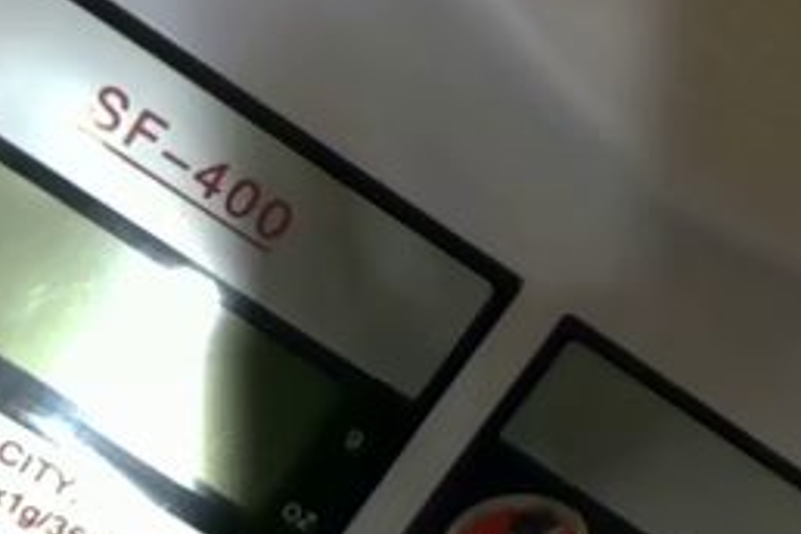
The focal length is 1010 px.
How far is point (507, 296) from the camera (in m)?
0.103
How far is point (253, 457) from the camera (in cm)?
10.5
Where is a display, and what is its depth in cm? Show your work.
Location: (107, 318)
Endpoints: (50, 388), (132, 248)
Size in the image = sqrt((132 - 50)^2 + (388 - 248)^2) = 162 px
True size: about 1.7 cm
Depth = focal length * true size / size in the image = 1010 * 1.7 / 162 = 10.6 cm
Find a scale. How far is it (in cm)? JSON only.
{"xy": [159, 280], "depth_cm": 10.1}
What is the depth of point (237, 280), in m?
0.101
